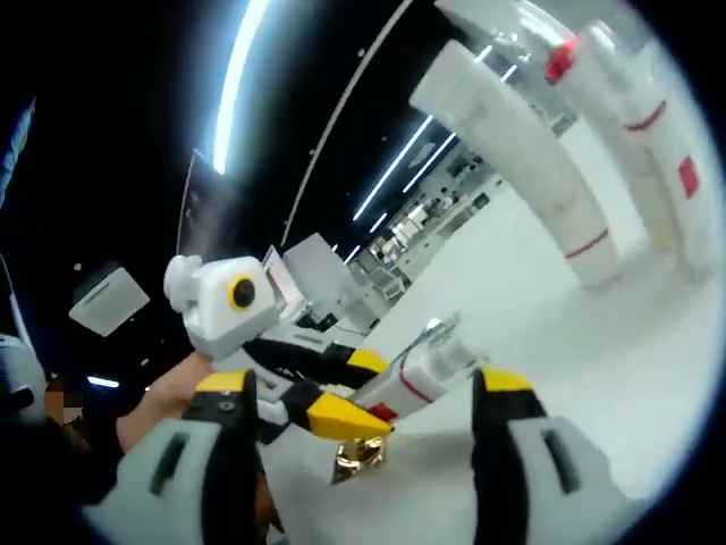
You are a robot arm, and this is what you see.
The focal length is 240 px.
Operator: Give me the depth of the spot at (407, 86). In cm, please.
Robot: 279.2 centimetres
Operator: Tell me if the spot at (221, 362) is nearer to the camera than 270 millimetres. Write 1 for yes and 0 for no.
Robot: 1
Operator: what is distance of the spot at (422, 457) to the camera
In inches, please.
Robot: 4.7 inches
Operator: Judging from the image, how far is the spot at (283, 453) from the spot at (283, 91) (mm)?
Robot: 2634 millimetres
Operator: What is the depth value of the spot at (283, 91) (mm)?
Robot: 1788 millimetres
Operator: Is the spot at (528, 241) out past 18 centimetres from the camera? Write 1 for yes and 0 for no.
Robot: 1
